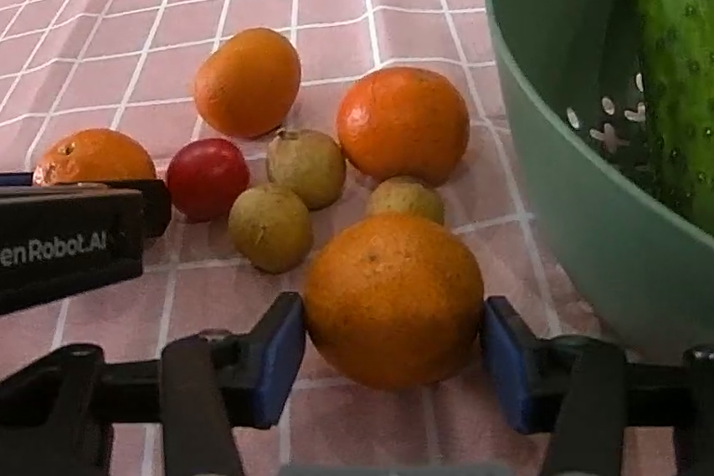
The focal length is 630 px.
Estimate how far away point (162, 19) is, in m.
0.321
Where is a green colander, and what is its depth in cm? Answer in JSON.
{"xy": [569, 33], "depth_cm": 21.2}
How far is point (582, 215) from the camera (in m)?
0.123
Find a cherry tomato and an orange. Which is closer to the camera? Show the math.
Cherry tomato: at (206, 176), depth ≈ 20.2 cm
Orange: at (392, 298), depth ≈ 14.5 cm
Comparison: 14.5 < 20.2
Answer: orange
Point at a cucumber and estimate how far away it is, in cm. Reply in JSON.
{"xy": [704, 124], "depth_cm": 16.0}
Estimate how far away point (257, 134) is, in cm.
23.4
